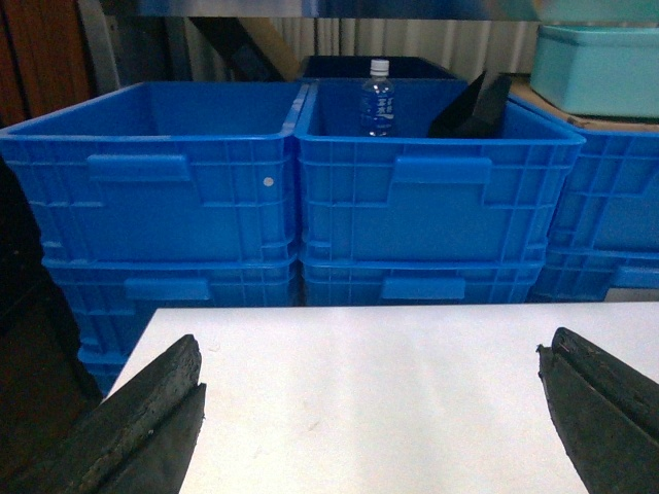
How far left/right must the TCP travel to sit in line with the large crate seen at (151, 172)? Looks like 0.202 m to the left.
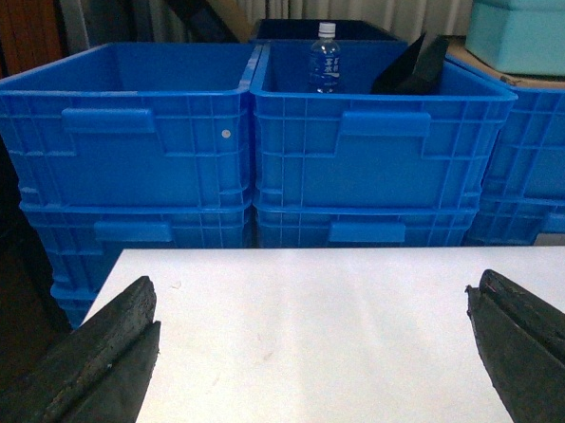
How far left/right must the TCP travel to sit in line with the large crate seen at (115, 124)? Looks like 0.198 m to the left.
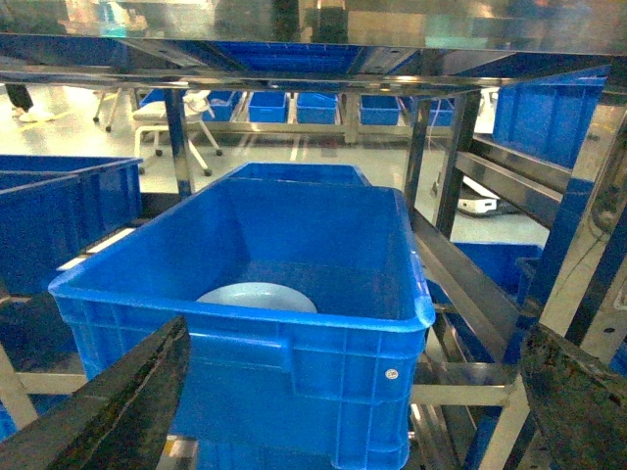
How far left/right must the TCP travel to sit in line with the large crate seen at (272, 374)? Looks like 0.050 m to the left.
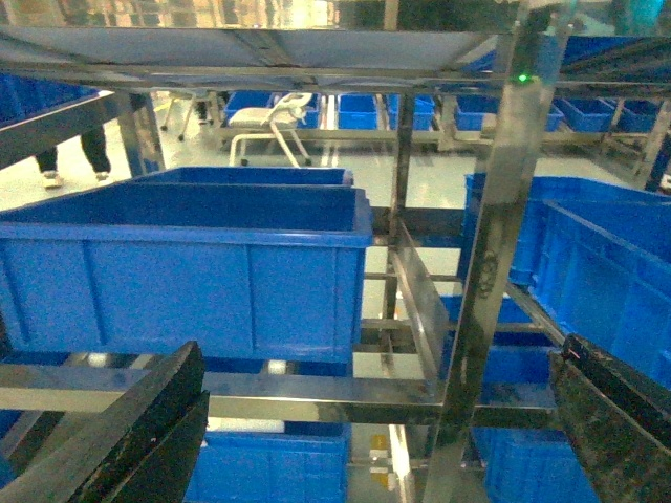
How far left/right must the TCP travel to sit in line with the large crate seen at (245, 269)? Looks like 0.117 m to the left.
